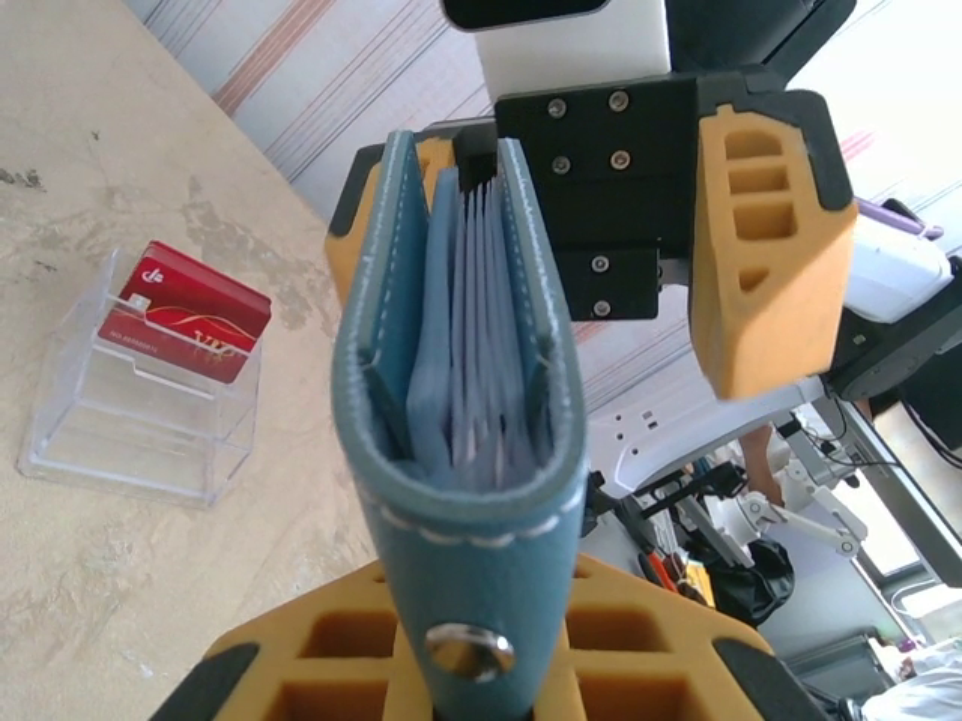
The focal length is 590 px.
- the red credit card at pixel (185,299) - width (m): 0.083
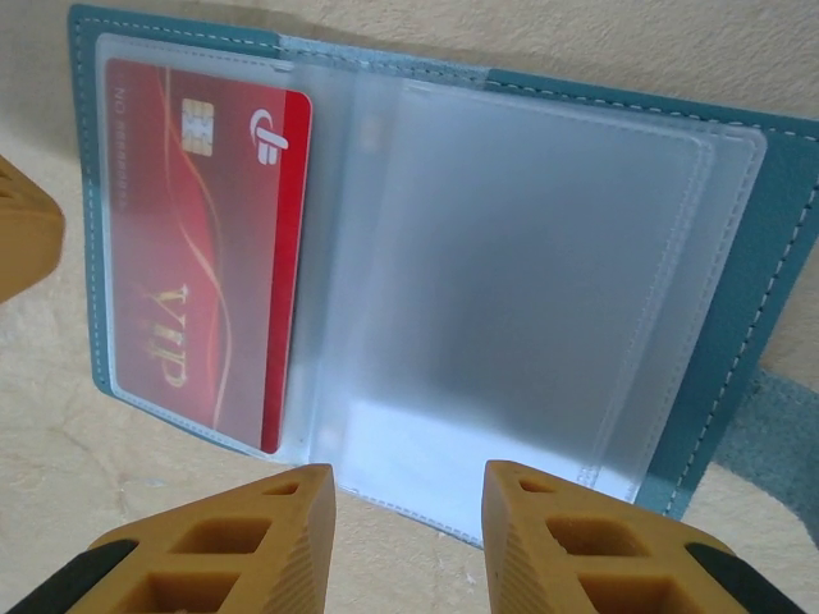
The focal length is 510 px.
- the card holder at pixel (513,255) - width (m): 0.099
